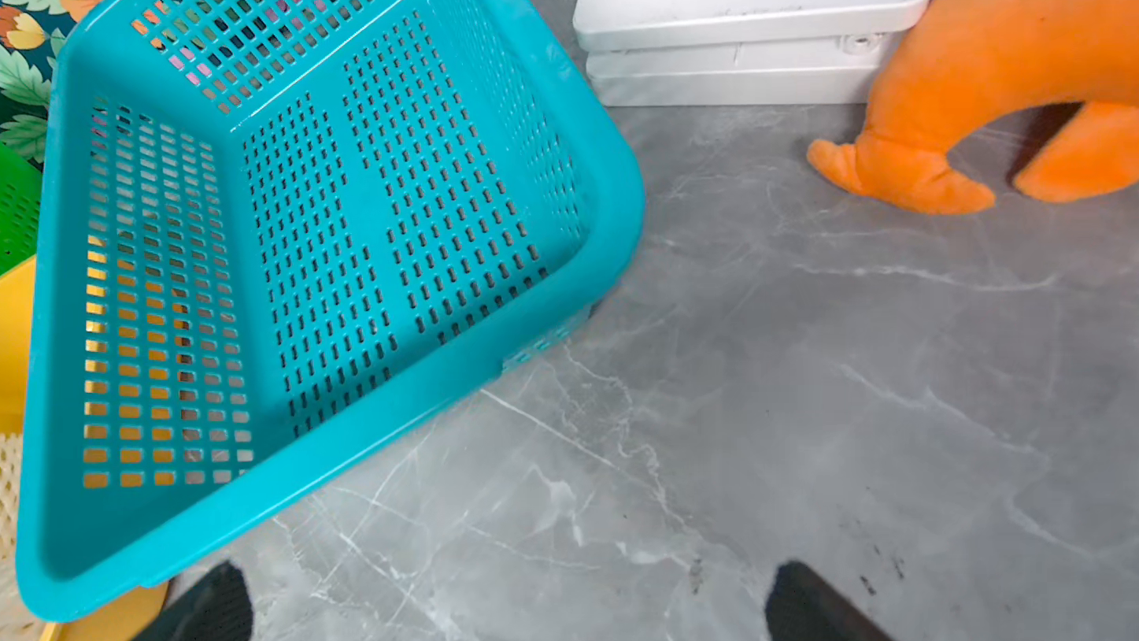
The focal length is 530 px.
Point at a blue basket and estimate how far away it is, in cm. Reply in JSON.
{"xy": [612, 216], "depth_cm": 15.6}
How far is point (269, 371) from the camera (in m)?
0.319
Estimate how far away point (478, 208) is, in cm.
30.7
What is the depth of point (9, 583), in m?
0.236
